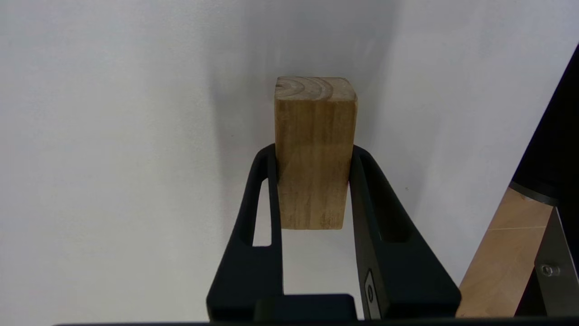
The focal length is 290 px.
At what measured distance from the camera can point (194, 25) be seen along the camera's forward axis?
4.54 inches

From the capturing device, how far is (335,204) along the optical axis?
122mm

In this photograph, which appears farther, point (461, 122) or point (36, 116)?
point (461, 122)

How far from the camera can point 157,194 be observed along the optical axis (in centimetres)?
15.1

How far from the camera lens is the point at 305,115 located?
10.2 cm

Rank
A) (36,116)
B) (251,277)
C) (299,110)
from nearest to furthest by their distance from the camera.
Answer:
(251,277), (299,110), (36,116)

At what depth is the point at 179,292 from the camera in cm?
18.7

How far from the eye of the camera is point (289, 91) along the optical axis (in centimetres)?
10.6

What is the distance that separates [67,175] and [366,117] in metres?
0.15

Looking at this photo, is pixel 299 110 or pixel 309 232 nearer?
pixel 299 110

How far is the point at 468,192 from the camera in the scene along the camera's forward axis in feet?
0.57

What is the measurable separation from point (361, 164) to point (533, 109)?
0.11 m

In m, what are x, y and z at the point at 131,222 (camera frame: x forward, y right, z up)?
(0.158, -0.088, -0.030)

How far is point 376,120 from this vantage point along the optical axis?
145 mm

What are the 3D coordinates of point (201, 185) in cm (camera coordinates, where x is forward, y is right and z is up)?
(15.1, -4.8, -1.0)

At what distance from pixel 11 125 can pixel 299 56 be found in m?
0.13

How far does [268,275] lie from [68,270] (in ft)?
0.54

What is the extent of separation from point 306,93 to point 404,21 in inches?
2.30

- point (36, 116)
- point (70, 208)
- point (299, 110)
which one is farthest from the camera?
point (70, 208)

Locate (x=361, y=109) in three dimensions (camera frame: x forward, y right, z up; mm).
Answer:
(141, 33, 28)

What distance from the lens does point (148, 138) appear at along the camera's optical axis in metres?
0.14

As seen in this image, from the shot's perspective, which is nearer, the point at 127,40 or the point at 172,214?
the point at 127,40

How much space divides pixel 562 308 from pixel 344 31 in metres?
0.28
